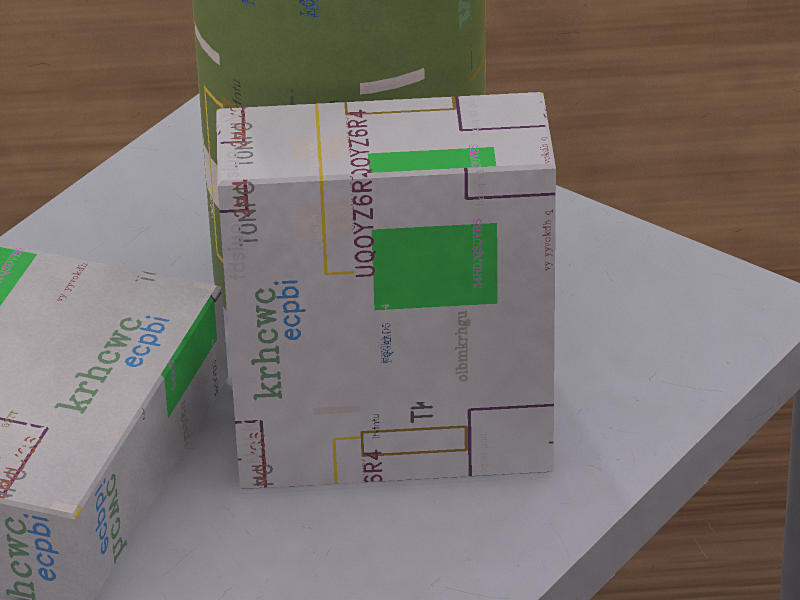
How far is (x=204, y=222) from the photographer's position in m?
0.770

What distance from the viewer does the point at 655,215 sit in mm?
1316

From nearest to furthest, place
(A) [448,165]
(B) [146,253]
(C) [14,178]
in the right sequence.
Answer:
(A) [448,165], (B) [146,253], (C) [14,178]

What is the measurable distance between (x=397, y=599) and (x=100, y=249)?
14.7 cm

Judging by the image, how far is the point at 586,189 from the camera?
4.282 feet

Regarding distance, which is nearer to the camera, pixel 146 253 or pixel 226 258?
pixel 226 258

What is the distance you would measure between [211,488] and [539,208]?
10.4cm

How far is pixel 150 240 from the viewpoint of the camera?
765 mm

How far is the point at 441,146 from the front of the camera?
64.6 cm

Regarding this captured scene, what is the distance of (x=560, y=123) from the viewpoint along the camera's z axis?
4.211 ft

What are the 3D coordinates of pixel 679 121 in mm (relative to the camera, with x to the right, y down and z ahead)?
(116, -74, 1287)

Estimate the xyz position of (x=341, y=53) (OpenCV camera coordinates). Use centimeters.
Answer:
(-1.3, -5.3, 66.9)

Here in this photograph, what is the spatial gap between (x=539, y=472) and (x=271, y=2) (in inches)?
4.77

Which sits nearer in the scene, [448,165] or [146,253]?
[448,165]

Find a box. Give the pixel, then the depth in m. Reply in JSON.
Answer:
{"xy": [389, 288], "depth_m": 0.657}

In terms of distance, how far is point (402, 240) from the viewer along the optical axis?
2.131 feet

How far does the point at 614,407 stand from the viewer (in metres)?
0.710

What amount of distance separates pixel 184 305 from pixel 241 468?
40 mm
